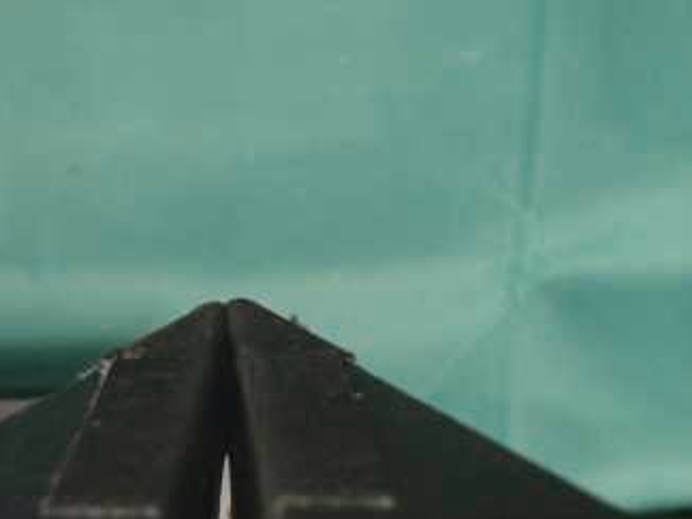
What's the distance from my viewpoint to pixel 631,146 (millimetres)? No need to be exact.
Looking through the camera, pixel 631,146 is about 440 mm away.
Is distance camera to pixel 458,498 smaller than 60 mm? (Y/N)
N
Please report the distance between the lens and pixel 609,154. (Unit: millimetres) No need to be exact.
Measured from the camera, pixel 609,154 is 440 mm away.
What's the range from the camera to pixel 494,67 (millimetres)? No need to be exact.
The distance from the camera to pixel 494,67 is 422 mm.
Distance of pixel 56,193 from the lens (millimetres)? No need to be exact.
From the lens, pixel 56,193 is about 406 mm away.
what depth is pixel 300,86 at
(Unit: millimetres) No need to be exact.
The picture puts pixel 300,86 at a depth of 410 mm.
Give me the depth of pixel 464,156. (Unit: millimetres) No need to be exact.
The picture puts pixel 464,156 at a depth of 430 mm.
